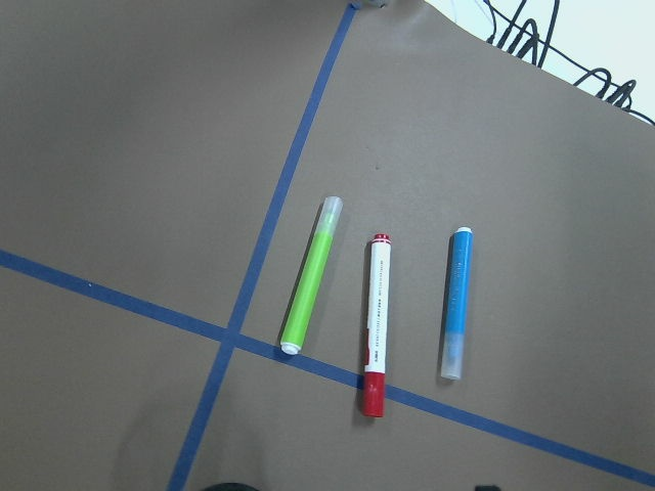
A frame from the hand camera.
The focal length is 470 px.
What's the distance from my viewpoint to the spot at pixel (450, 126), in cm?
Approximately 47.3 cm
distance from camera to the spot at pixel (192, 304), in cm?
Approximately 34.4 cm
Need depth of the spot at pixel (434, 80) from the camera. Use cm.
Approximately 48.8 cm
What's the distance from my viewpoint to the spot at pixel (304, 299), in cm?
Approximately 35.7 cm
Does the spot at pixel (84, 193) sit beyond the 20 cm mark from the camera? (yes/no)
Yes
